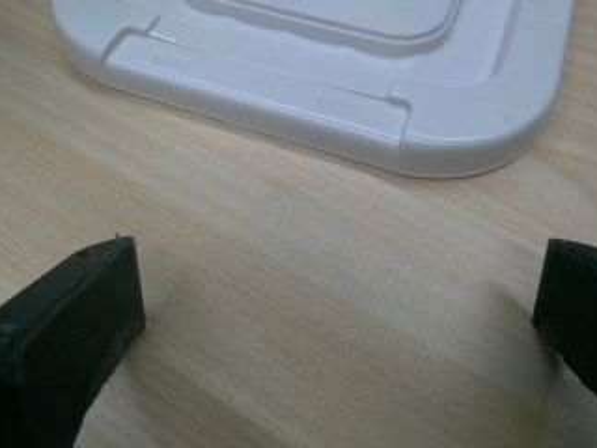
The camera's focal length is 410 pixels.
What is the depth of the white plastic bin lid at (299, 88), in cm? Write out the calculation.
True span ≈ 13.1 cm
Edge pixels: (120, 88), (556, 88)
Span in the image = 556 − 120 = 436 px
Distance = focal length × true span / span in the image = 410 × 13.1 / 436 = 12.3 cm
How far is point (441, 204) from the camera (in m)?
0.111
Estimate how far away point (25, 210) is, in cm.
11.1
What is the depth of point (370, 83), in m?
0.118
